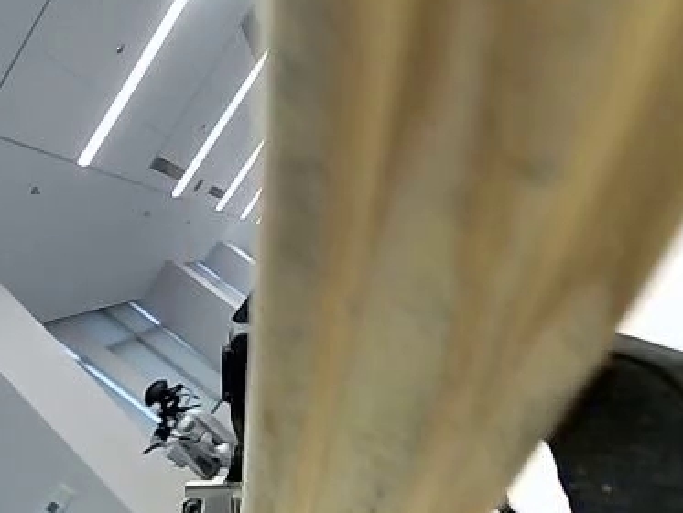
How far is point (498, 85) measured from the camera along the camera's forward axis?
0.066 m

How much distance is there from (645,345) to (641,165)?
0.022m

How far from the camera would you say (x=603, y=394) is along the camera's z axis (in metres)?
0.076

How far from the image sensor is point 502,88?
6.6cm

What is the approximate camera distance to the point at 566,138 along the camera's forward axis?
0.224 ft

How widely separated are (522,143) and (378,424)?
39mm

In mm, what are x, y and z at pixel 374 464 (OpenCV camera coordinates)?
(5, 30, 79)

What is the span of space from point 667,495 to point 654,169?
38 millimetres

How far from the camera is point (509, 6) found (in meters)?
0.063

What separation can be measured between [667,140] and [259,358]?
0.181ft

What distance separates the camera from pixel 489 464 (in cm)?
8.2

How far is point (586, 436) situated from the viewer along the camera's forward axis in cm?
7.7

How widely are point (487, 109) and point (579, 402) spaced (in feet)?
0.131

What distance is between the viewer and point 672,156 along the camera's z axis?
0.073m

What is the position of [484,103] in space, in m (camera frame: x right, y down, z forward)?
(0.015, -0.017, 0.066)

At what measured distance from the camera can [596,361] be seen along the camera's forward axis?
0.244ft

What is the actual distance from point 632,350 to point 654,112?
0.092 ft

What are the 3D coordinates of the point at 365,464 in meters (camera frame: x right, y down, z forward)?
(0.003, 0.030, 0.079)
